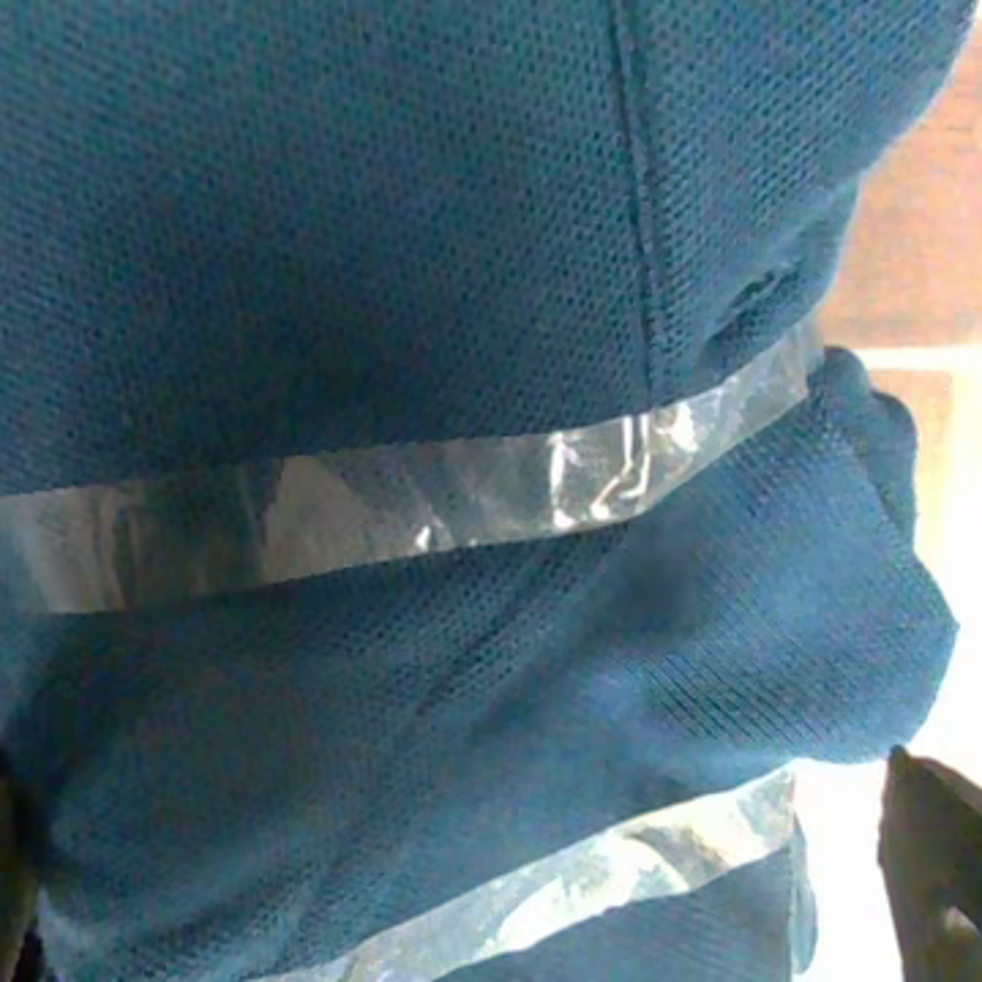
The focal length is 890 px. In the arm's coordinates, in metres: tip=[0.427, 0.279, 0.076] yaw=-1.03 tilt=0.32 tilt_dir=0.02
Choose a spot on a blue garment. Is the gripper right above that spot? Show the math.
Blue garment: at (271, 230)
Going straight down, the gripper lands at: (413, 787)
Offset right in the image ≈ -0.015 m
Offset up in the image ≈ 0.061 m
Image right, in the arm's axes = (cos(yaw), sin(yaw)) = (cos(-1.03), sin(-1.03)) = (0.515, -0.857)
Image up, in the arm's axes = (-sin(yaw), cos(yaw)) = (0.857, 0.515)
Move = offset right × image right + offset up × image up = -0.015 × (0.515, -0.857) + 0.061 × (0.857, 0.515) = (0.045, 0.044) m
Target = tip + move = (0.427, 0.279) + (0.045, 0.044) = (0.472, 0.323) m
Distance to move = √(0.045² + 0.044²) = 0.063 m
Lined up (within 0.02 m)? 0.063 ≥ 0.02, so no
